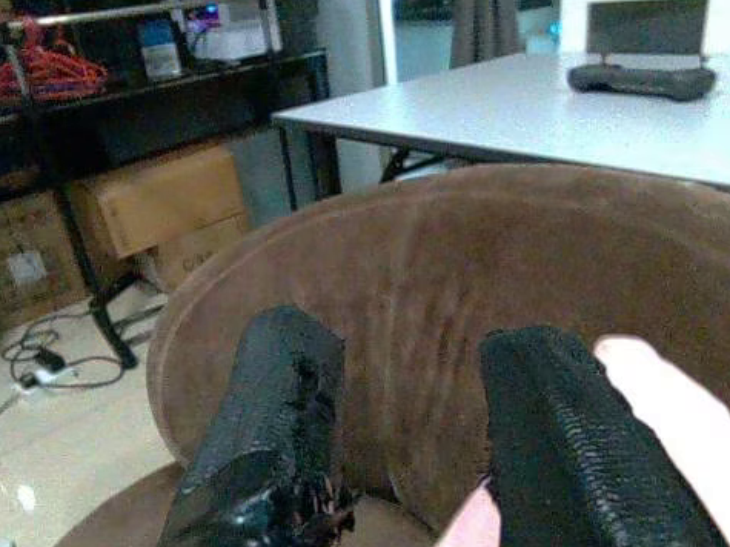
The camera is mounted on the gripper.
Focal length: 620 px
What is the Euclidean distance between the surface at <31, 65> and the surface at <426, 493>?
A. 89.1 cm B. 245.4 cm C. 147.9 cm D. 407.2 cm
C.
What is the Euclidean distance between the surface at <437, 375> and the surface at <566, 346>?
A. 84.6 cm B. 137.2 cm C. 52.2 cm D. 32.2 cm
C.
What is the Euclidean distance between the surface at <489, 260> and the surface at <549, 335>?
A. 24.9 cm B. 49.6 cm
B.
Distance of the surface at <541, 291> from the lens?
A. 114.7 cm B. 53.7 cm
B.
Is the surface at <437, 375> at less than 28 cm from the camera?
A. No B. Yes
A.
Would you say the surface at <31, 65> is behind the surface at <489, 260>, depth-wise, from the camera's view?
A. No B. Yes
B.
